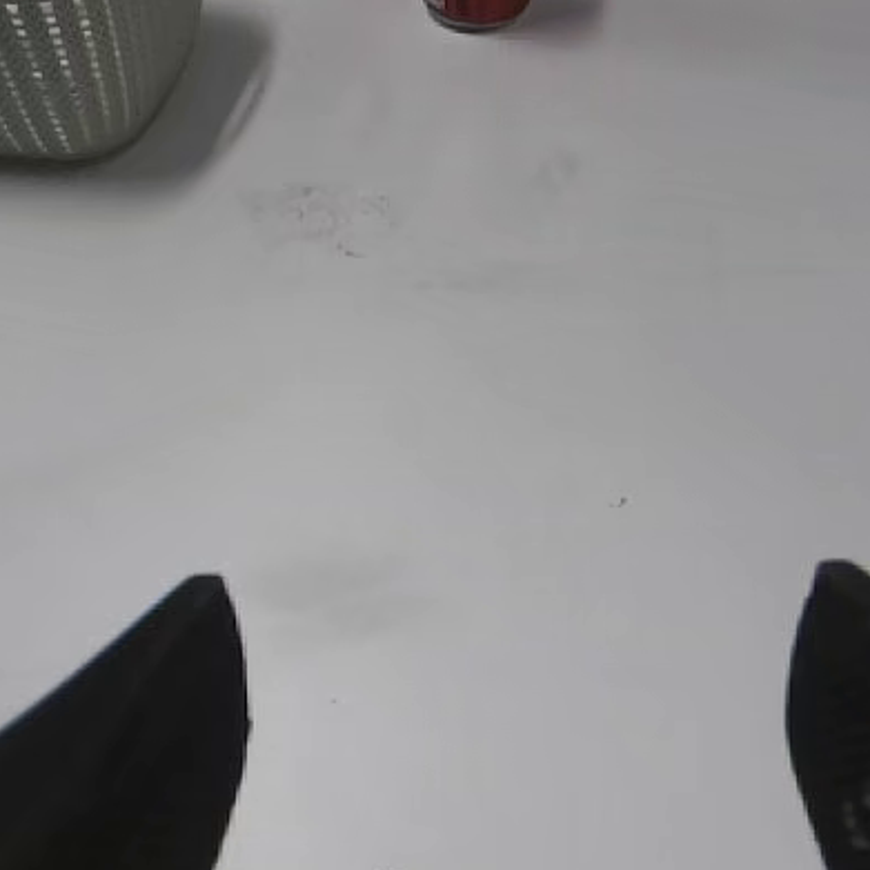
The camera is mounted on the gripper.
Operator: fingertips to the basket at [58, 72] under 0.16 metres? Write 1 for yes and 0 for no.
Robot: 0
